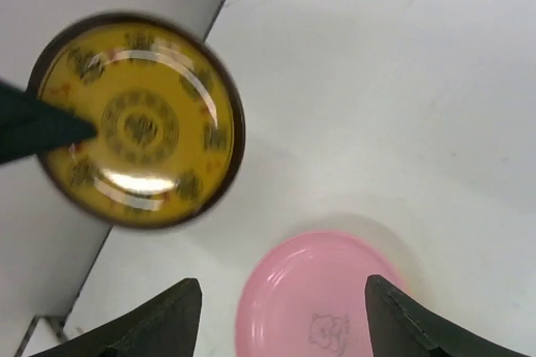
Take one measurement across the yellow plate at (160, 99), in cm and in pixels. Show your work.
True size ≈ 14.5 cm
Edges: (121, 14), (155, 226)
Size in the image = √((155 - 121)² + (226 - 14)²) = 215 px
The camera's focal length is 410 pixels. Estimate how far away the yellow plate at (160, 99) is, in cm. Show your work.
Depth = focal length × true size / size in the image = 410 × 14.5 / 215 = 27.7 cm
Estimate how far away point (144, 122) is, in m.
0.299
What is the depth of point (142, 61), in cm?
28.4
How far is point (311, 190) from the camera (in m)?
0.461
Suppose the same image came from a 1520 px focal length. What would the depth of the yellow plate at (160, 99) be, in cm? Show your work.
Depth = focal length × true size / size in the image = 1520 × 14.5 / 215 = 102.5 cm
